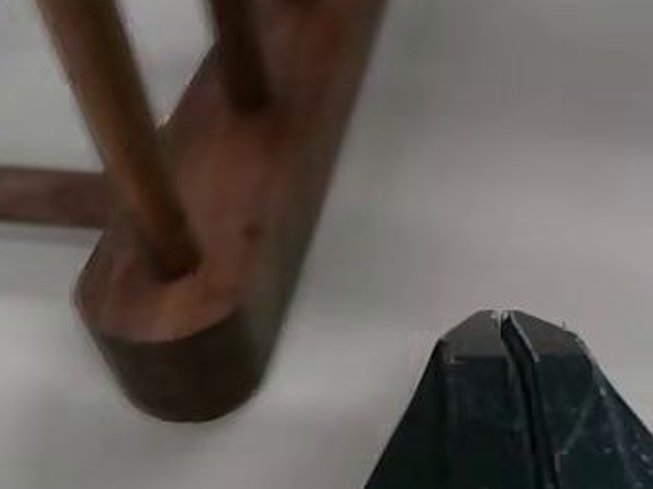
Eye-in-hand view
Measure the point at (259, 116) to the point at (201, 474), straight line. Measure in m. 0.059 m
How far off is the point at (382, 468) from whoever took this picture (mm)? 67 mm
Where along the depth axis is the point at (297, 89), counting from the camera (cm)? 13.6 cm
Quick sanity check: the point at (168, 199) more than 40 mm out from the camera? Yes
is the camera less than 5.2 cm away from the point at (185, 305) No
